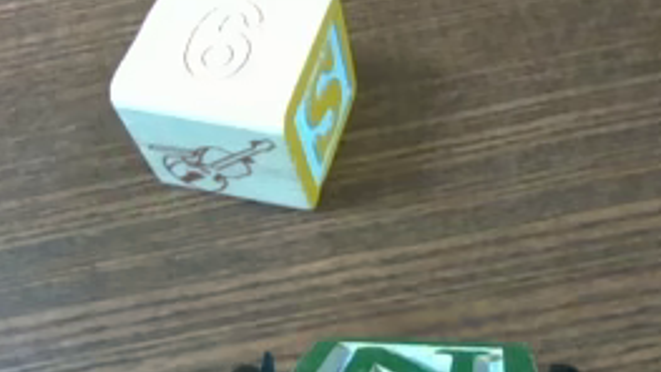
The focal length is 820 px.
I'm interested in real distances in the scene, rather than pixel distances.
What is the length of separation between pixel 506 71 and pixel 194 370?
0.271ft

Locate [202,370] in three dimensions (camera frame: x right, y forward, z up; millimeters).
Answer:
(-21, 141, -30)

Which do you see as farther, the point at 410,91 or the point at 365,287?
the point at 410,91

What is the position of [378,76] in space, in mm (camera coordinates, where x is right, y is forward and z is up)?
(10, 169, 23)

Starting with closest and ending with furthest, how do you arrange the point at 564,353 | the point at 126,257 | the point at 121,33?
the point at 564,353 < the point at 126,257 < the point at 121,33

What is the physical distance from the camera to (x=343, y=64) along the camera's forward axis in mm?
154

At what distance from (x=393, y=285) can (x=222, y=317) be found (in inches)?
1.18

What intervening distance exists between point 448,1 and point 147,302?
89 mm

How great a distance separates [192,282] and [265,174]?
0.024 meters

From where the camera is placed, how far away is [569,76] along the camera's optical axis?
0.162 metres

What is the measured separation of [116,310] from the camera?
0.492ft

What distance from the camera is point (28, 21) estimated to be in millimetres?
192

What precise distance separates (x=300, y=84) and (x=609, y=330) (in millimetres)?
65

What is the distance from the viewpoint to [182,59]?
0.456 ft

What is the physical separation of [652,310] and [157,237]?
89 millimetres

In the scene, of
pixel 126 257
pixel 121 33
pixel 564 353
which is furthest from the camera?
pixel 121 33

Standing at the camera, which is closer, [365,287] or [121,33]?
[365,287]

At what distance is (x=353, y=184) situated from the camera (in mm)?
156

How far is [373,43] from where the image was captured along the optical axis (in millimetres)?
174

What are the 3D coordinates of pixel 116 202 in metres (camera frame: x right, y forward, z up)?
(-0.040, 0.162, -0.003)

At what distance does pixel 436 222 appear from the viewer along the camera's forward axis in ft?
0.489

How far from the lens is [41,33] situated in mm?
189

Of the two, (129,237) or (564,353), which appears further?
(129,237)
